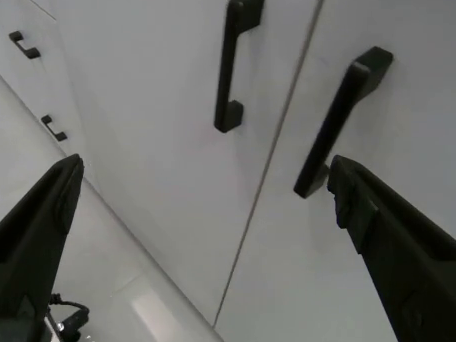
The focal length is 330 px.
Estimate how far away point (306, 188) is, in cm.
20.7
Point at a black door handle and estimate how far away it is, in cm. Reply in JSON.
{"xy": [368, 68], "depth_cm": 14.5}
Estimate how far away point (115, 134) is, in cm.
54.8
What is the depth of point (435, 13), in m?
0.129
